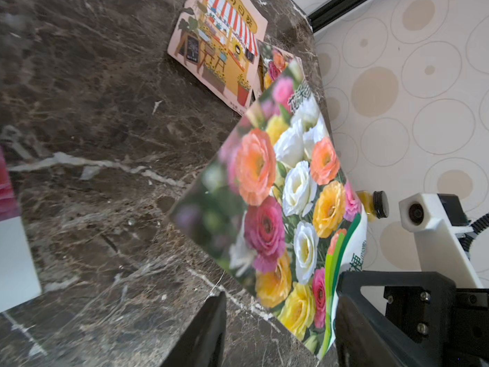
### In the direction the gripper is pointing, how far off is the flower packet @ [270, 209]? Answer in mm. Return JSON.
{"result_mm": 35}

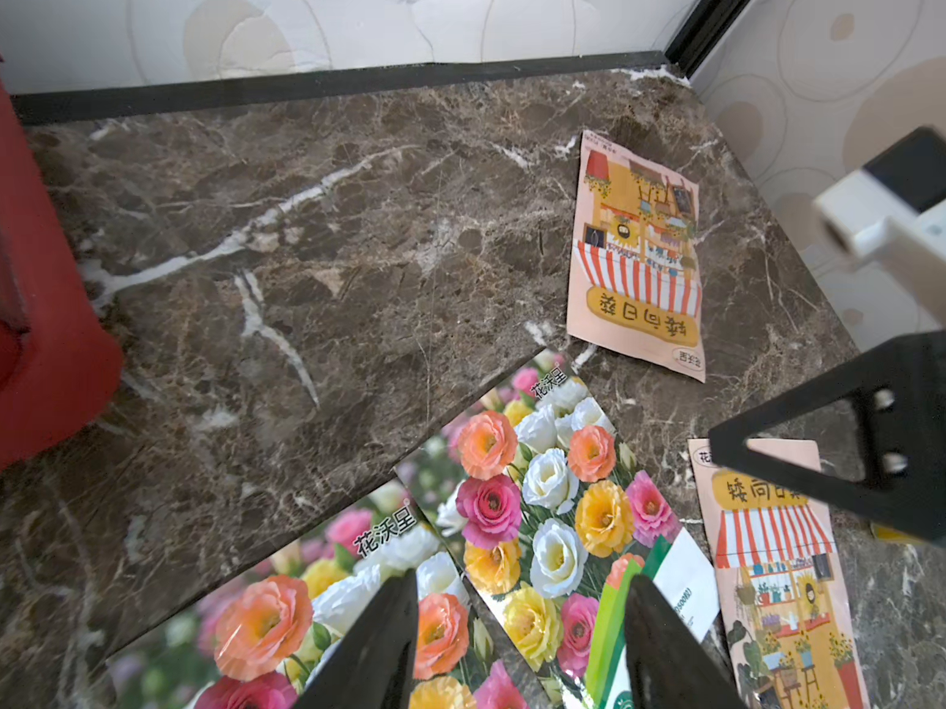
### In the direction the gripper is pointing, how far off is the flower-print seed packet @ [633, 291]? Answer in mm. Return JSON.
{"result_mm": 217}

